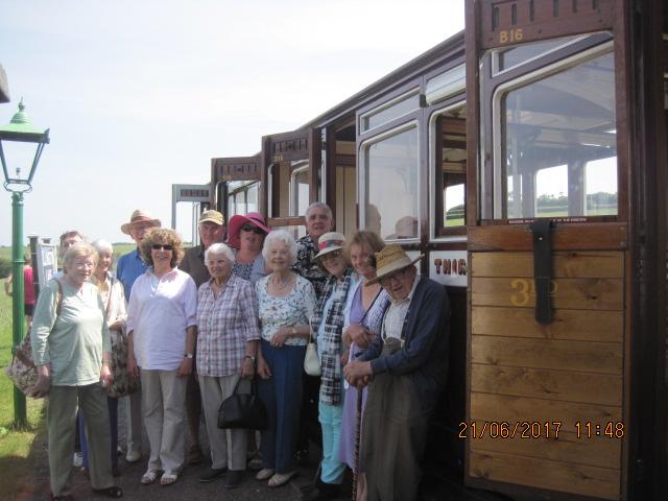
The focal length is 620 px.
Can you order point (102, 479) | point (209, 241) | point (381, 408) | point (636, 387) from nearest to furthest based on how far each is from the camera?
point (636, 387) → point (381, 408) → point (102, 479) → point (209, 241)

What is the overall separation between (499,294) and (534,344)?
0.84 feet

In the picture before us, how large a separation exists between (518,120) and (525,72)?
224 millimetres

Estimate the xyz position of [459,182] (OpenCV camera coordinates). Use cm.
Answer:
(78, -42, 382)

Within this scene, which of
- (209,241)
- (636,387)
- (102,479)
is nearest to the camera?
(636,387)

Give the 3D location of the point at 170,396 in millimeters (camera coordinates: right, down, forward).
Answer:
(-1067, 951, 4035)

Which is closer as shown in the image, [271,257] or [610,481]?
[610,481]

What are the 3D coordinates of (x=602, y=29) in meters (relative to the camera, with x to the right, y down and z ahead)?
(1.07, -0.88, 2.46)

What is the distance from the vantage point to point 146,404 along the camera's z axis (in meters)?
4.10

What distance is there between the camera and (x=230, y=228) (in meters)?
4.78

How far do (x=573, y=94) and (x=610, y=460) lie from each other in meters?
1.56

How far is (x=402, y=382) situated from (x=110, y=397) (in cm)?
211

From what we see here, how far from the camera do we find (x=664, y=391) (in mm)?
2492

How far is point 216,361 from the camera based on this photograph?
393 cm

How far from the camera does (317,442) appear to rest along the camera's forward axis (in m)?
4.50

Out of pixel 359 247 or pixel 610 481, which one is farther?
pixel 359 247

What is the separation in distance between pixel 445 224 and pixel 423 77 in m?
0.94

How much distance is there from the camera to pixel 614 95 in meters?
2.55

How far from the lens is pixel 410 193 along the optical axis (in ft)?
13.2

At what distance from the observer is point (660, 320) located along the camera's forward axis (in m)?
2.45

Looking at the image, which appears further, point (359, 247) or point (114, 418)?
point (114, 418)

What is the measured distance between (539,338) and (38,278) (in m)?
4.85

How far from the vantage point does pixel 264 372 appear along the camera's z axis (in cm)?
396
